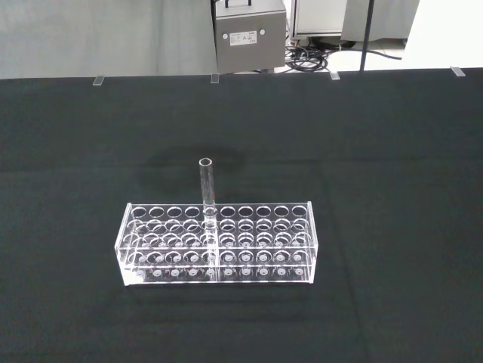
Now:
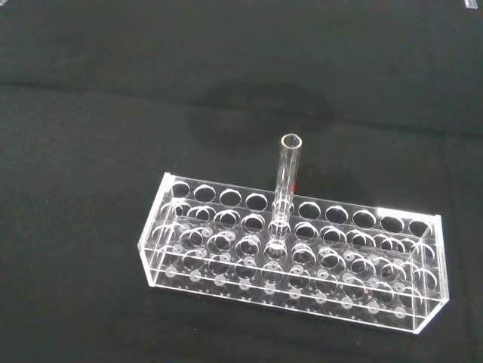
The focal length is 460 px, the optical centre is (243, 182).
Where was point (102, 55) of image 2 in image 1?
[68, 142]
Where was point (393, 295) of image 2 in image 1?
[289, 255]
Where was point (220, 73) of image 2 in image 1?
[160, 143]
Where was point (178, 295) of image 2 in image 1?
[147, 287]
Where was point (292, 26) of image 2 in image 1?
[209, 105]
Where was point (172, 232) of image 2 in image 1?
[138, 240]
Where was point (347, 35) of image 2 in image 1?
[249, 107]
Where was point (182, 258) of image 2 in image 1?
[146, 257]
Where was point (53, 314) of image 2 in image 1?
[58, 312]
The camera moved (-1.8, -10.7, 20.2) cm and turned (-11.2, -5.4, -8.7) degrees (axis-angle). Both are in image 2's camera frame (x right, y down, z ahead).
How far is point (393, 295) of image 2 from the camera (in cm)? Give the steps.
Same point in image 1: (289, 255)
Lens distortion: small
Corrected for the turn = (289, 255) rotated by (11.2, 5.4, 8.7) degrees = (328, 175)
Parallax in y = 175 - 295 = -120 px
Pixels from centre = 175 - 182 = -7 px
Depth = (focal length * move down - pixels from centre * move ahead) / parallax = (460 * (-10.7) - (-7) * 20.2) / (-120) = (-4922 - (-141.4)) / (-120) = -4780.6 / (-120) = 39.8 cm
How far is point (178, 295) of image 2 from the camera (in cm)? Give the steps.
Same point in image 1: (147, 287)
Lens distortion: small
Corrected for the turn = (147, 287) rotated by (11.2, 5.4, 8.7) degrees = (186, 183)
Parallax in y = 183 - 295 = -112 px
Pixels from centre = 183 - 182 = 1 px
Depth = (focal length * move down - pixels from centre * move ahead) / parallax = (460 * (-10.7) - 1 * 20.2) / (-112) = (-4922 - 20.2) / (-112) = -4942.2 / (-112) = 44.1 cm
